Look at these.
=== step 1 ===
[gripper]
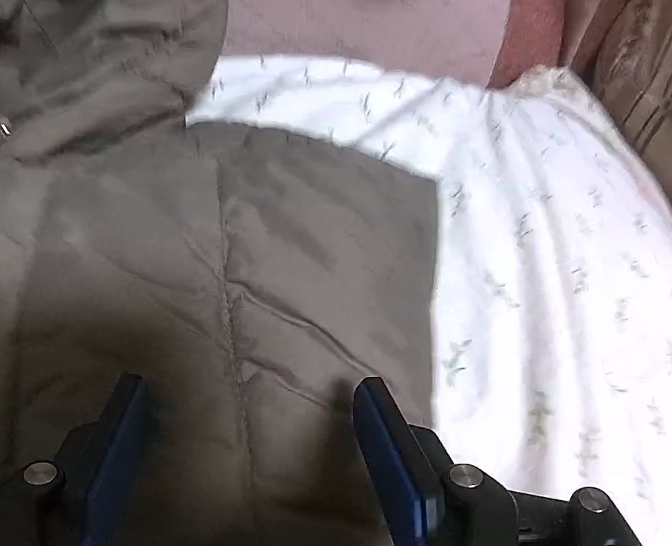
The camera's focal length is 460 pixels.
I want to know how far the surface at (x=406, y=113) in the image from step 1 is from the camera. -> 13.0 inches
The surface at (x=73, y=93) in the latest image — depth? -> 8.1 inches
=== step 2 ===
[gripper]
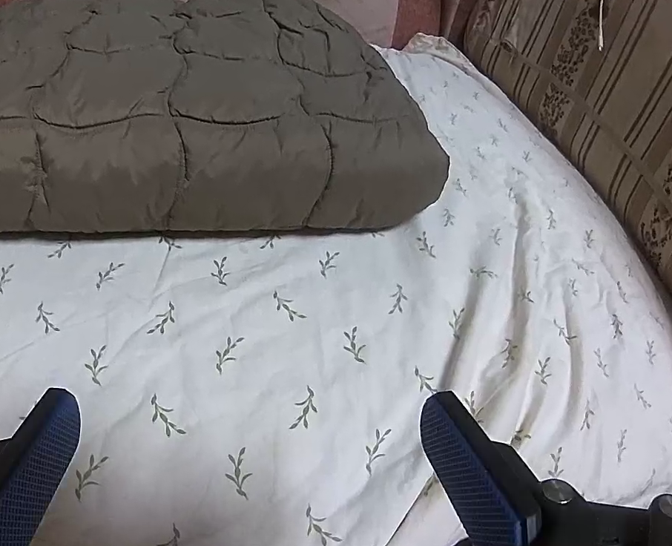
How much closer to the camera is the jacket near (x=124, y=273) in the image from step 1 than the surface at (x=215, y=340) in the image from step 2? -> 3.6 inches
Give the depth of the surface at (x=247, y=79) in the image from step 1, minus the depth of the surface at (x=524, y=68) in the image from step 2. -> -11.7 inches
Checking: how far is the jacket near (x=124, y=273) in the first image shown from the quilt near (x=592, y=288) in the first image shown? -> 10.4 inches
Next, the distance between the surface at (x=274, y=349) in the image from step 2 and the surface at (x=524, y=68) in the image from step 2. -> 23.6 inches
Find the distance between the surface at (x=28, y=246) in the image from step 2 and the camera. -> 11.0 inches
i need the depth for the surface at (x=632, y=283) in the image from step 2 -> 15.8 inches
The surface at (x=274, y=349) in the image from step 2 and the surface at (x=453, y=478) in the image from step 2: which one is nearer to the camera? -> the surface at (x=453, y=478) in the image from step 2
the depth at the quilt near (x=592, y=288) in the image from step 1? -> 10.1 inches
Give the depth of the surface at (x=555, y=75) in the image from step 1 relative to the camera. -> 16.4 inches
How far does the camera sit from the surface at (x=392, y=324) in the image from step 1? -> 7.1 inches
